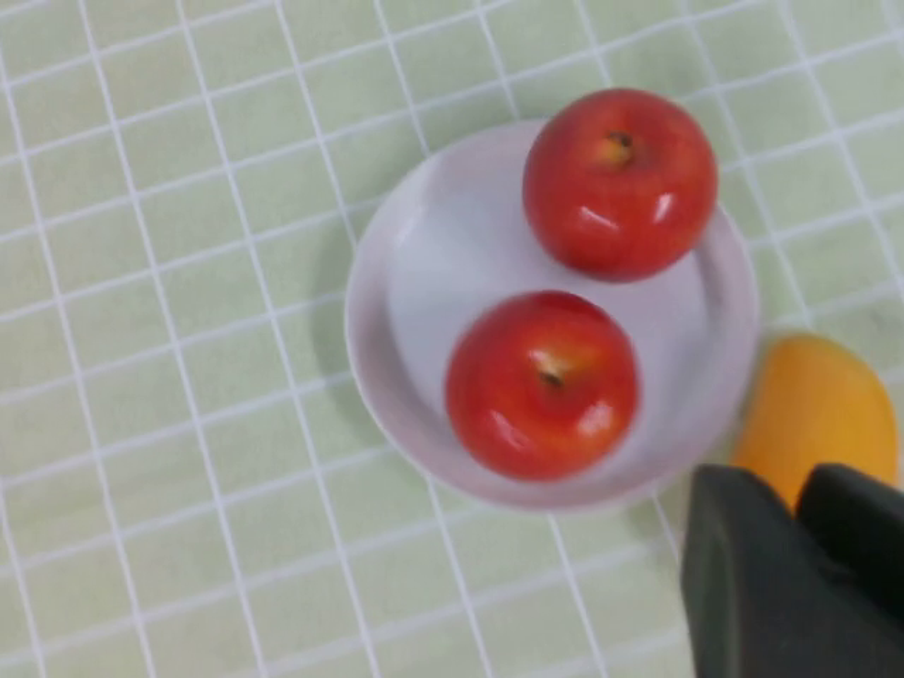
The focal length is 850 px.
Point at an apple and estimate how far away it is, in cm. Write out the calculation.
Location: (541, 383)
Edges: (447, 387), (639, 387)
Size in the image = 639 - 447 = 192 px
Physical size ≈ 7.7 cm
Distance from the camera = focal length · physical size / size in the image = 850 · 7.7 / 192 = 34.1 cm
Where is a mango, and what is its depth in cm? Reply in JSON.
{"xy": [812, 410], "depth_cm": 33.9}
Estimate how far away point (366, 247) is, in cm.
39.7
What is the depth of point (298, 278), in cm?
41.5
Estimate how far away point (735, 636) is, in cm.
7.4
